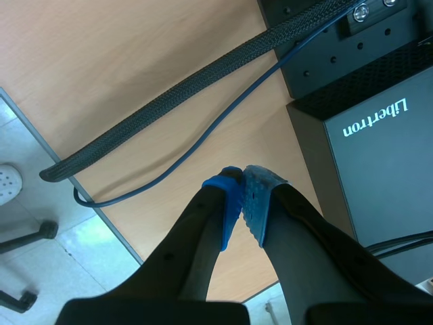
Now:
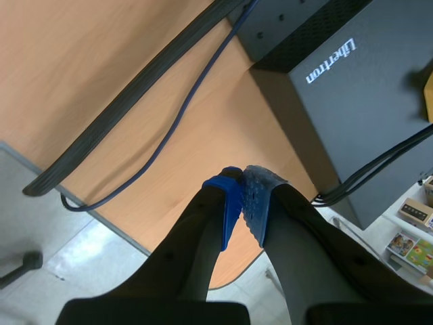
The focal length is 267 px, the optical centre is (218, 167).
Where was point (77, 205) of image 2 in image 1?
[85, 200]
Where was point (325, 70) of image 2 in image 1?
[367, 126]
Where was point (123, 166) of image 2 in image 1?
[137, 173]
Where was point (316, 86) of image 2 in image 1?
[352, 141]
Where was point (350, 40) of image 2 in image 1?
[403, 100]
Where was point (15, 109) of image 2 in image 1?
[50, 97]
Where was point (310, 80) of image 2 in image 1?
[347, 134]
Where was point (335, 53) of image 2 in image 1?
[383, 110]
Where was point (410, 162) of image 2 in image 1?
out of view
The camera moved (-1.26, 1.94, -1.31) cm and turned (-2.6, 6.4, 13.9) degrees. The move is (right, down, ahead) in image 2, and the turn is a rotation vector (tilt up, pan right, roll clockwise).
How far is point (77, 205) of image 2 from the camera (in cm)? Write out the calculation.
In image 1: (85, 200)
Lens distortion: small
Corrected for the turn = (85, 200) rotated by (2.6, -6.4, -13.9) degrees = (58, 226)
Disparity in y = 226 - 205 = 21 px
Pixels from centre = 226 - 167 = 59 px
Depth = (focal length * move down - pixels from centre * move ahead) / disparity = (267 * 1.94 - 59 * (-1.31)) / 21 = (517.98 - (-77.29)) / 21 = 595.27 / 21 = 28.3 cm
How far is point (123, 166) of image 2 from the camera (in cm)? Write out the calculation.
In image 1: (137, 173)
Lens distortion: small
Corrected for the turn = (137, 173) rotated by (2.6, -6.4, -13.9) degrees = (106, 185)
Disparity in y = 185 - 166 = 19 px
Pixels from centre = 185 - 167 = 18 px
Depth = (focal length * move down - pixels from centre * move ahead) / disparity = (267 * 1.94 - 18 * (-1.31)) / 19 = (517.98 - (-23.58)) / 19 = 541.56 / 19 = 28.5 cm
